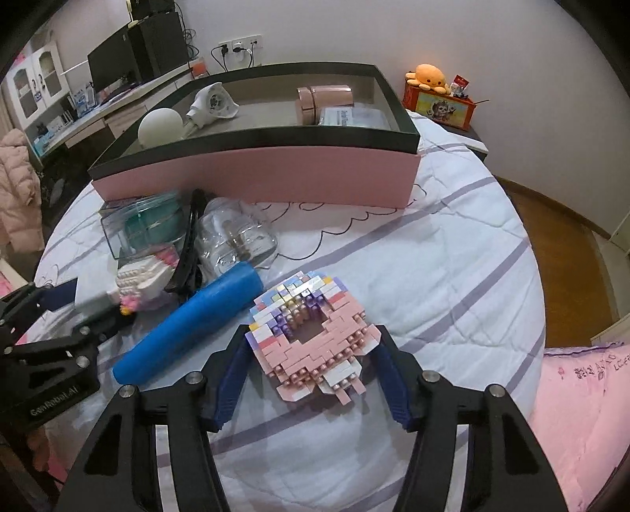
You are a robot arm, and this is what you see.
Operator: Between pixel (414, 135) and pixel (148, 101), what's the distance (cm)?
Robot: The segment joining pixel (414, 135) and pixel (148, 101) has a length of 114.3 centimeters.
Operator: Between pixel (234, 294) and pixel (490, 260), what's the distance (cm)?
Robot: The segment joining pixel (234, 294) and pixel (490, 260) has a length of 16.3 centimeters.
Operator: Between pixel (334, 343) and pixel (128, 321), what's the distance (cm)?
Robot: The segment joining pixel (334, 343) and pixel (128, 321) has a length of 12.8 centimeters.
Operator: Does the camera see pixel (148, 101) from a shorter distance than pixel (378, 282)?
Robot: No.
